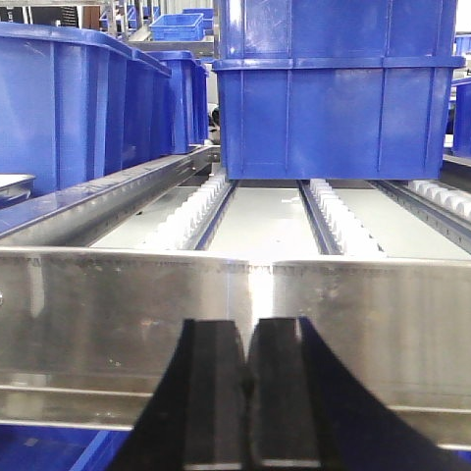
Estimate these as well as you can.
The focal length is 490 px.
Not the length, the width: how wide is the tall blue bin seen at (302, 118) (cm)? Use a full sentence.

Width-wise, the tall blue bin seen at (302, 118) comes in at 16.7 centimetres.

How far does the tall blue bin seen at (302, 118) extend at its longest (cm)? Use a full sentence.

Tip to tip, the tall blue bin seen at (302, 118) measures about 32.0 centimetres.

